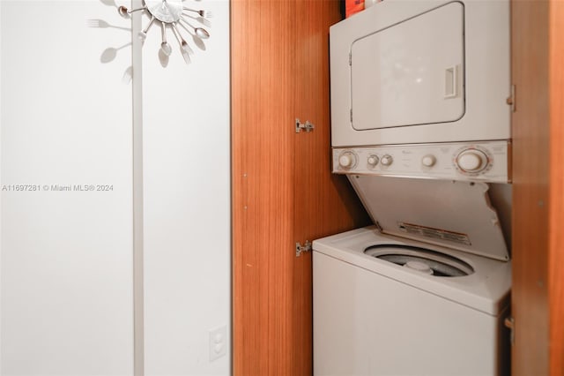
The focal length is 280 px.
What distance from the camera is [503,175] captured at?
1.09 metres

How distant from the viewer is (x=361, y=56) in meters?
1.54

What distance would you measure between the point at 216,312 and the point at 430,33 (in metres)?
1.68

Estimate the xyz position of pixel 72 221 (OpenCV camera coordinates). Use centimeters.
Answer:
(-84, 14, 113)

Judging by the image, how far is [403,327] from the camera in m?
1.23

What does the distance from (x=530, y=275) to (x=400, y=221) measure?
2.88 ft

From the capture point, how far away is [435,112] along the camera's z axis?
49.8 inches

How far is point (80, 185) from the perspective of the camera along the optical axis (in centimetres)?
114

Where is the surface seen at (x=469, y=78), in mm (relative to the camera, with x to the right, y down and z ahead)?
(767, -446, 1156)

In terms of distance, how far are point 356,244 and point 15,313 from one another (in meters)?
1.57

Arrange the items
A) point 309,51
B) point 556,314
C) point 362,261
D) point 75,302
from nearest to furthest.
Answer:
point 556,314
point 75,302
point 362,261
point 309,51

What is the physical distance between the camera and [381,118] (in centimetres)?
147

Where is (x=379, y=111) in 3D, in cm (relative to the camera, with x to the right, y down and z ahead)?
(51, -40, 147)

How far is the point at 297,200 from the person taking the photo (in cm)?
166

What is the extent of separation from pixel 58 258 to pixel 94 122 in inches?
21.9

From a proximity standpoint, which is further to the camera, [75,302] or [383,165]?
[383,165]

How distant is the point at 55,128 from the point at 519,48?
66.2 inches

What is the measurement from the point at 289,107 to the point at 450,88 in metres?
0.79

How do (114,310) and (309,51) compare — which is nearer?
(114,310)

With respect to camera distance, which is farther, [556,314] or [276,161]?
[276,161]

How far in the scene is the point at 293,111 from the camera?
1619 millimetres

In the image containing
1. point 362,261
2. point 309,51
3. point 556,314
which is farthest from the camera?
point 309,51

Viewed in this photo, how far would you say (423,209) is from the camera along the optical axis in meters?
1.56
